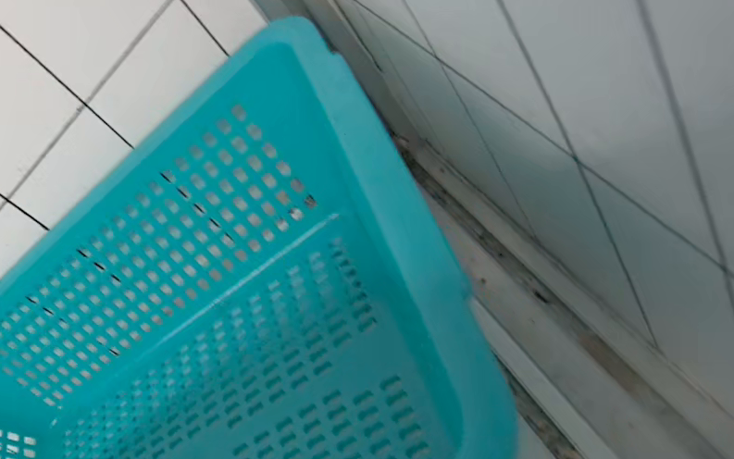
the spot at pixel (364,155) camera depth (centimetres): 25.9
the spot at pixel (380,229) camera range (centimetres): 23.3
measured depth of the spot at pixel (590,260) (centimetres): 30.6
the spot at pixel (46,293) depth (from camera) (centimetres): 37.6
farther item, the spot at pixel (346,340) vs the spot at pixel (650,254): spot at pixel (346,340)
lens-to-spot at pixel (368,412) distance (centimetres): 32.3
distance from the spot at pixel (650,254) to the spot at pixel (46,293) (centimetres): 32.7
